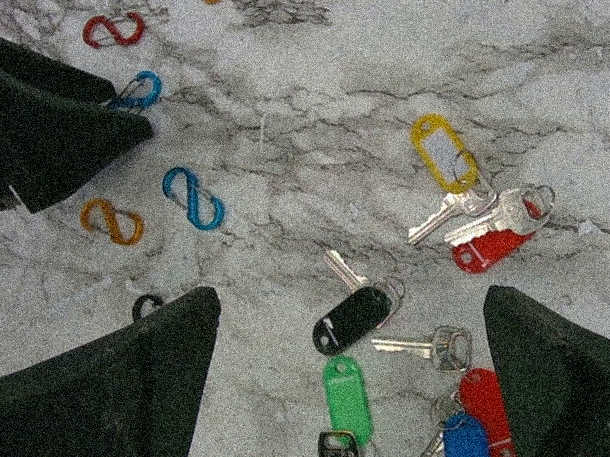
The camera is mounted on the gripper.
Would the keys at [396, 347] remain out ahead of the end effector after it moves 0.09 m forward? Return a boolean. False
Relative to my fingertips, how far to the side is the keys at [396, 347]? 0.020 m to the right
